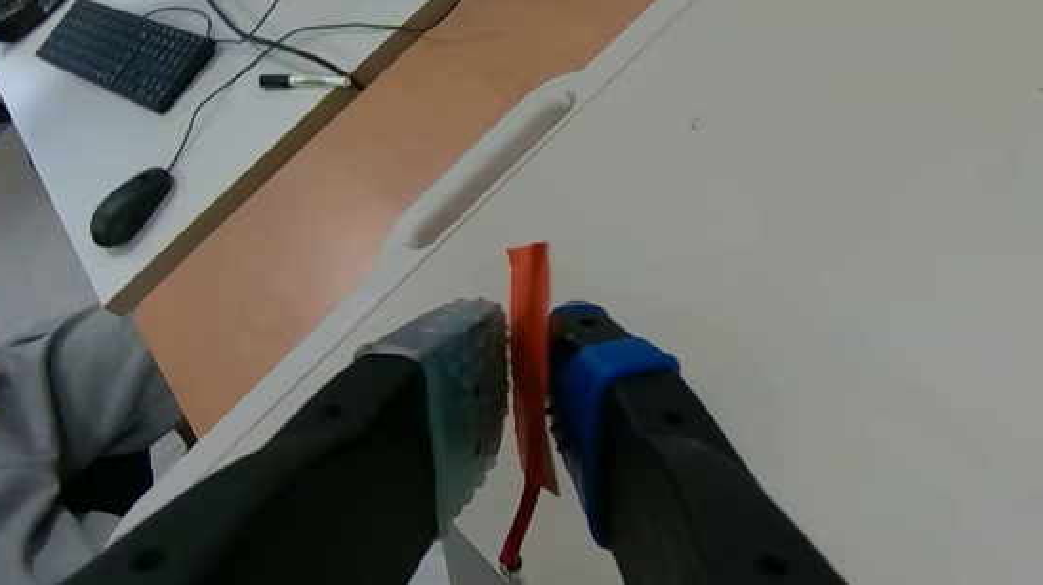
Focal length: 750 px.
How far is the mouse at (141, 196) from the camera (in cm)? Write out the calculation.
Physical size ~ 10.7 cm
Opposite edges: (95, 242), (167, 171)
Size in the image = sqrt((167 - 95)**2 + (242 - 171)**2) = 101 px
Distance from the camera = focal length * physical size / size in the image = 750 * 10.7 / 101 = 79.5 cm
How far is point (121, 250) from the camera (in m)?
0.81
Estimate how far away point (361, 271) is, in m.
0.67
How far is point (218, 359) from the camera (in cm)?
68.3
